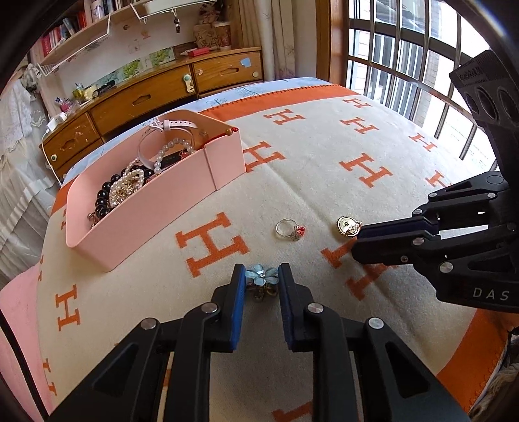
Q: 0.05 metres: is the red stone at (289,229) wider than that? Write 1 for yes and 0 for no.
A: 0
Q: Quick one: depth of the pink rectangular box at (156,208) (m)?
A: 0.144 metres
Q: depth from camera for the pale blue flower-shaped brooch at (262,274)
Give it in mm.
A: 120 millimetres
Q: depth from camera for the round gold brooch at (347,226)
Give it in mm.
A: 143 millimetres
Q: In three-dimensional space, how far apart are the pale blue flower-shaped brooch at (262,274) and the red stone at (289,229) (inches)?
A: 1.8 inches
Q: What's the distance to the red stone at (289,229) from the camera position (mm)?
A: 149 millimetres
